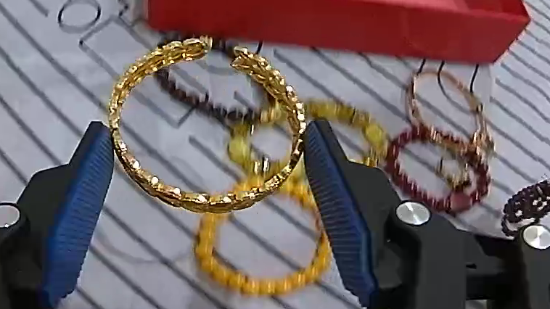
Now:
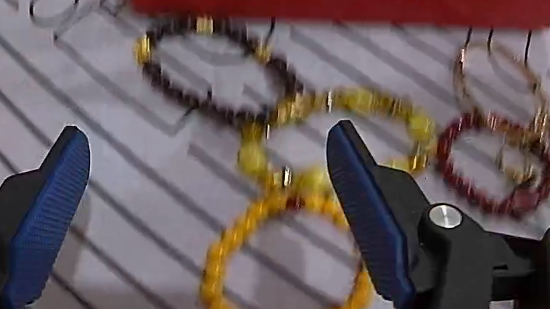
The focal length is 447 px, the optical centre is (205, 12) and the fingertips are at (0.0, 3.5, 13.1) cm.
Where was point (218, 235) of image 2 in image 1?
[210, 207]
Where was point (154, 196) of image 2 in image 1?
[160, 174]
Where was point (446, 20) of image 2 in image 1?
[404, 52]
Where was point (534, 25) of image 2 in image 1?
[480, 60]
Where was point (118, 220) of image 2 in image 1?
[130, 192]
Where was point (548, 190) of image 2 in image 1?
[481, 194]
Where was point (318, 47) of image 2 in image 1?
[296, 66]
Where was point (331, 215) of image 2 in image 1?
[299, 197]
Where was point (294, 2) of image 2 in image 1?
[280, 29]
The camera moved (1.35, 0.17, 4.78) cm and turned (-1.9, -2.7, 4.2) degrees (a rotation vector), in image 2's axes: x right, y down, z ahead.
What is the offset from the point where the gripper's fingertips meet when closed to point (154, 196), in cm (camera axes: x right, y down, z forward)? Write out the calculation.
In image 1: (160, 174)
Lens distortion: significant, but it mostly cancels in the depth
Corrected for the turn = (160, 174) rotated by (1.9, 2.7, -4.2) degrees = (193, 159)
Disparity in x = 193 - 154 = 39 px
Pixels from centre = 193 - 205 = -12 px
Depth = (focal length · move right - pixels from centre · move ahead) / disparity = (447 · 1.35 - (-12) · 4.78) / 39 = (603.45 - (-57.36)) / 39 = 660.81 / 39 = 16.9 cm
Right of the camera ≈ -2.1 cm
Down from the camera ≈ 7.4 cm
Offset = (right, down, depth) - fingertips = (-2.1, 7.4, 16.9) - (0.0, 3.5, 13.1) = (-2.1, 3.9, 3.8) cm
Between the fingers? no
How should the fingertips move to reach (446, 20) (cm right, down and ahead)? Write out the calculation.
In image 1: (404, 52)
Lens distortion: too large to triangulate
Depth by eye ≈ 20.6 cm
Right of the camera ≈ 12.4 cm
Down from the camera ≈ 0.4 cm
Offset = (right, down, depth) - fingertips = (12.4, 0.4, 20.6) - (0.0, 3.5, 13.1) = (12.4, -3.1, 7.5) cm
Between the fingers? no
